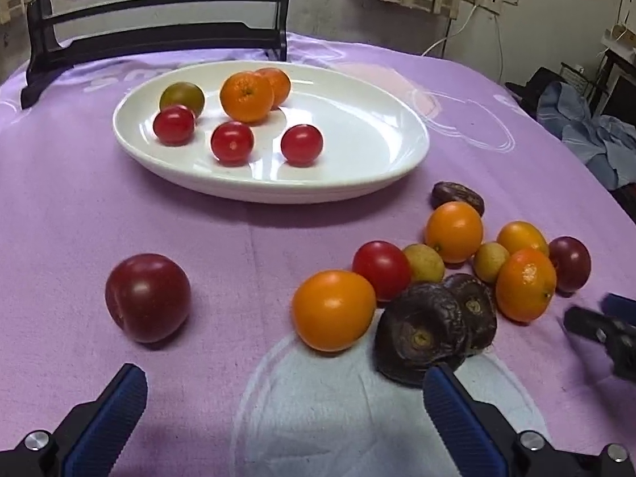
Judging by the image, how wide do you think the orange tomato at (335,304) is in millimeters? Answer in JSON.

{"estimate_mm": 36}

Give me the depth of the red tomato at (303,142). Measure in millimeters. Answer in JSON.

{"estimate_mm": 230}

